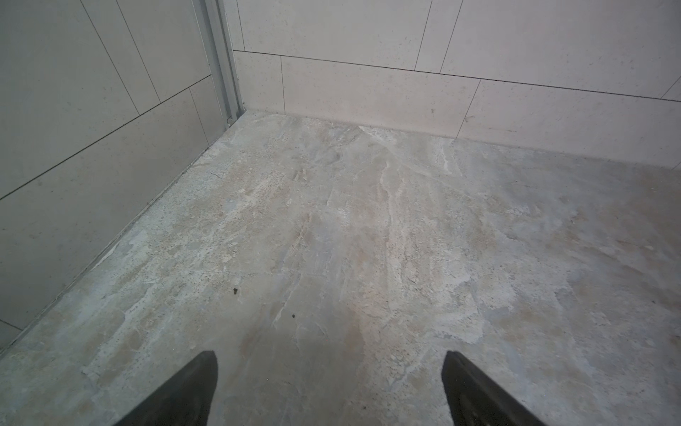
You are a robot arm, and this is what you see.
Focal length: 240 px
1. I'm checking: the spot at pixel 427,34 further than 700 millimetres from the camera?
No.
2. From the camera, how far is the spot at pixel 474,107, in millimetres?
377 millimetres.
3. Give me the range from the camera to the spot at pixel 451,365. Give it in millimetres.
87 millimetres.
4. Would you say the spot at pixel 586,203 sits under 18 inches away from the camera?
Yes.
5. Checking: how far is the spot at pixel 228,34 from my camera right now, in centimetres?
37.2 centimetres.
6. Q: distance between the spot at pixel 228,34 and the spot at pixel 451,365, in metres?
0.481 metres.
